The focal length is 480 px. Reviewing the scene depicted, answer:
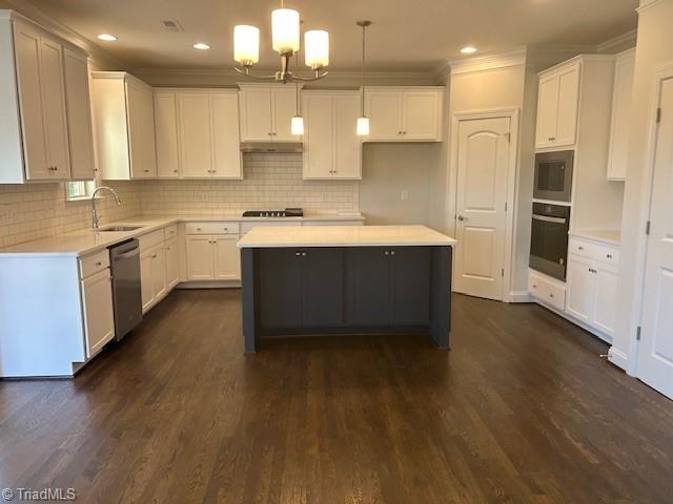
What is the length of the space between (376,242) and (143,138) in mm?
3302

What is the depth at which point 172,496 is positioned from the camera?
2.12m

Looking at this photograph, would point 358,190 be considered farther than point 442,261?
Yes

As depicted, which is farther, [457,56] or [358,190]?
[358,190]

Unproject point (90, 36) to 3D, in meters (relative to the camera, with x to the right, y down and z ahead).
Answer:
(-2.37, -2.08, 4.59)

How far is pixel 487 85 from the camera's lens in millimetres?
5281

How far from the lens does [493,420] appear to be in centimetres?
278

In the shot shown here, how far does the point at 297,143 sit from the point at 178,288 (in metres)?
2.39

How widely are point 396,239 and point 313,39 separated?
1.69 metres

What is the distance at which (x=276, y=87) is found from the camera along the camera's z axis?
19.3 ft

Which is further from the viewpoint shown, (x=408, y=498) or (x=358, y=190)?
(x=358, y=190)

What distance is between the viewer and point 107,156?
4.98 metres

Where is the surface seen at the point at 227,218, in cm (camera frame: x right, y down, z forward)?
(-134, -41, 586)

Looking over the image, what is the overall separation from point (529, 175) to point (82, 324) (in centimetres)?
448

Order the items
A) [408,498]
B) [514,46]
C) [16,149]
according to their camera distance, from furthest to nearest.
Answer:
[514,46]
[16,149]
[408,498]

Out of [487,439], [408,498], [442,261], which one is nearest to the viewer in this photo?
[408,498]

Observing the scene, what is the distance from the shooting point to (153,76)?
20.0 ft

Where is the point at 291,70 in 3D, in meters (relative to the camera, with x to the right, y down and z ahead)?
(-0.56, -2.29, 6.00)

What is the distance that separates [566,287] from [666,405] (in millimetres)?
1692

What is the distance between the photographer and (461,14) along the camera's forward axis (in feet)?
13.0

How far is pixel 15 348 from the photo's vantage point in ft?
10.8

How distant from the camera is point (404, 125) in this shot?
5984 millimetres

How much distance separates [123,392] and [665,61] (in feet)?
13.5
